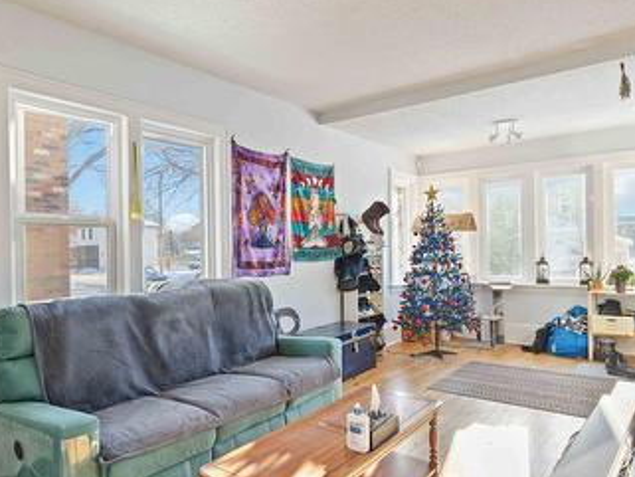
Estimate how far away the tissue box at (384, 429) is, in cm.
211.5
